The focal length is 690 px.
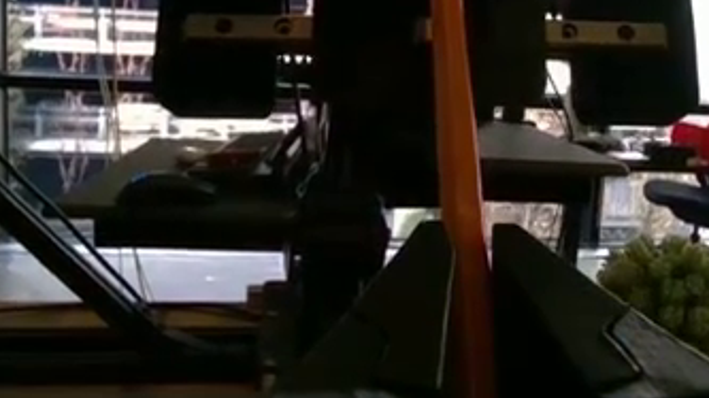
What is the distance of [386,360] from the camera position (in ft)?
0.215

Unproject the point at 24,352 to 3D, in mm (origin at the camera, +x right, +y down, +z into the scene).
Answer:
(-277, 128, 617)

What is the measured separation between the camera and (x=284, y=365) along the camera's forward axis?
59.2 cm

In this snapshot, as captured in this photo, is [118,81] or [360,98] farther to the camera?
[118,81]

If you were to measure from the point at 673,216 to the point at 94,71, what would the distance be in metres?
3.002

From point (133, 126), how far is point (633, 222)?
101.66 inches

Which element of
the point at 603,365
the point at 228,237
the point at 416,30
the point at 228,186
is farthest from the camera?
the point at 228,186

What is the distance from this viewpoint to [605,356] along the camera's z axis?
0.212ft

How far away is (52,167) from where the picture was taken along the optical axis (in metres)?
3.615

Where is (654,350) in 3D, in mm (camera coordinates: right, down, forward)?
(29, 15, 66)

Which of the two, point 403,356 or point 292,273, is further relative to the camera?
point 292,273

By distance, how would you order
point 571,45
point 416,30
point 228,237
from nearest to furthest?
point 571,45 < point 416,30 < point 228,237

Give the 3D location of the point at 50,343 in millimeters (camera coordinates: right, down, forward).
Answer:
(-268, 127, 646)

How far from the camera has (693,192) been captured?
3.227 meters

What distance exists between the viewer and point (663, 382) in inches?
2.37

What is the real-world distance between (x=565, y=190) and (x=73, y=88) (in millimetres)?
3121

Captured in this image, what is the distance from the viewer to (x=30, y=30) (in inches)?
136.51

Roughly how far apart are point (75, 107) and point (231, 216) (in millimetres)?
2965

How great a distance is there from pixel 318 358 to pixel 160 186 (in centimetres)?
88.3

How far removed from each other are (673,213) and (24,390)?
329.9 centimetres

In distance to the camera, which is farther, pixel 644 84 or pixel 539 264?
pixel 644 84

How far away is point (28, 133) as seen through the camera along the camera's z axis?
3.568m

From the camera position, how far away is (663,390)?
5.9cm
